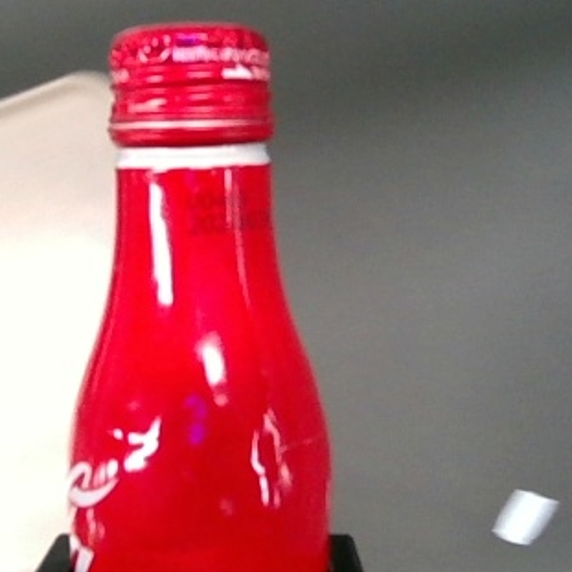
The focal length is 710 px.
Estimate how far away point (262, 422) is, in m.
0.122
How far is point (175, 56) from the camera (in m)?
0.114
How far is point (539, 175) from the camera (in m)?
0.345
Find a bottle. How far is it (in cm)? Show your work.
Position in the image: (201, 446)
Endpoints: (80, 395), (317, 395)
Size in pixels = 317 - 80 = 237 px
True size ~ 4.4 cm
Distance from the camera = focal length * true size / size in pixels = 710 * 4.4 / 237 = 13.2 cm
